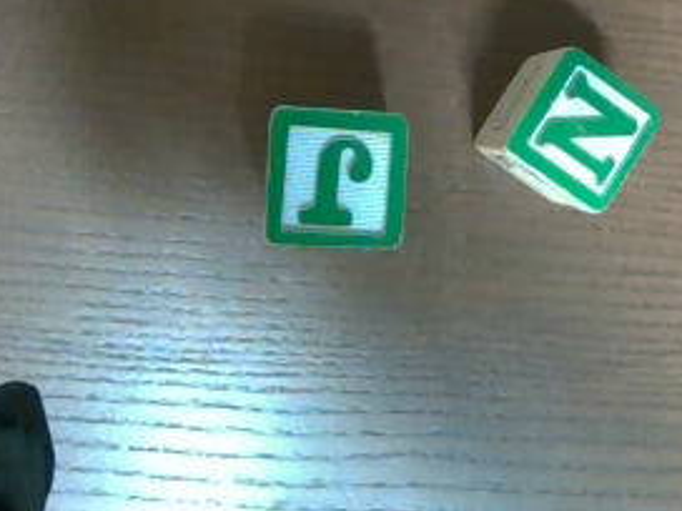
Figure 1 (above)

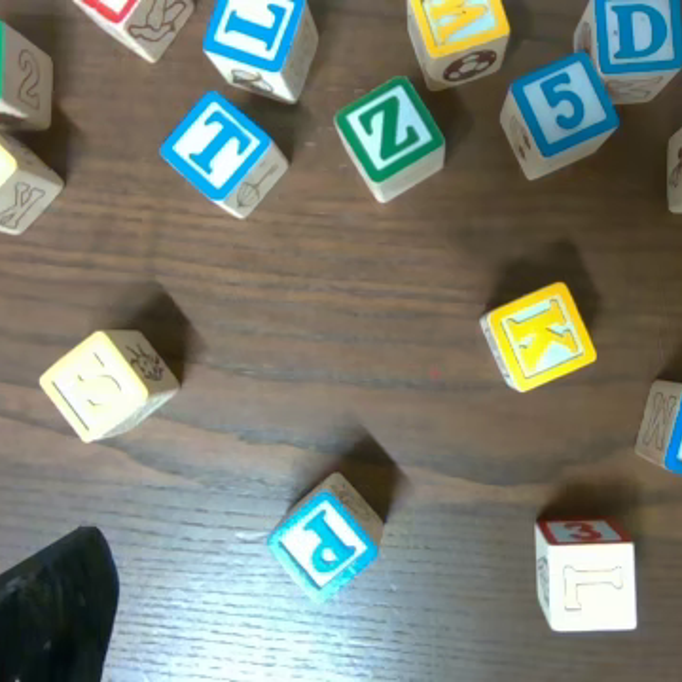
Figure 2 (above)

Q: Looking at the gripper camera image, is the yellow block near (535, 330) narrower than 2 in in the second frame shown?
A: Yep
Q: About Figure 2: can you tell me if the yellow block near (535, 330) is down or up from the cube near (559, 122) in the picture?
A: Down
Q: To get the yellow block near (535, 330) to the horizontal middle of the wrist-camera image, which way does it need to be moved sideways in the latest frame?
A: Left
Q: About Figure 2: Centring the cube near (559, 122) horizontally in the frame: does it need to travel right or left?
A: Left
